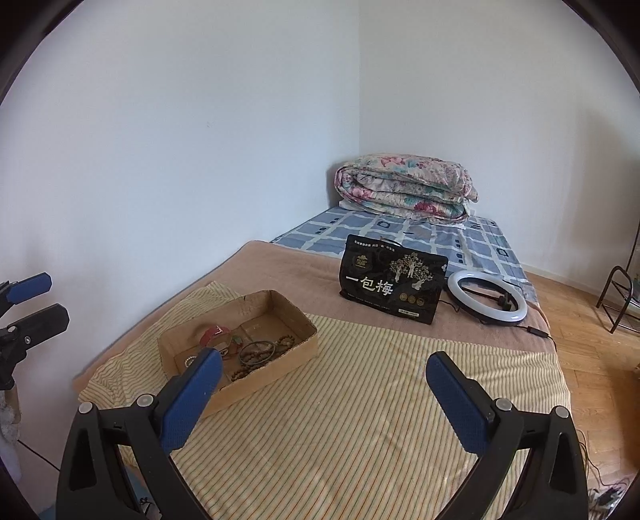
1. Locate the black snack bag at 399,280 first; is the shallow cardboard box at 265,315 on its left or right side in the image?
left
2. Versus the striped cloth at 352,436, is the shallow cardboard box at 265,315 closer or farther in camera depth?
farther
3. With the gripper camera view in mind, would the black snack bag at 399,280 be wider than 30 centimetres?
no
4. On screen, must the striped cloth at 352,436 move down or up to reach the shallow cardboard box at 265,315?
up
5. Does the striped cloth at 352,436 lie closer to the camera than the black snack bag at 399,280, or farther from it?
closer
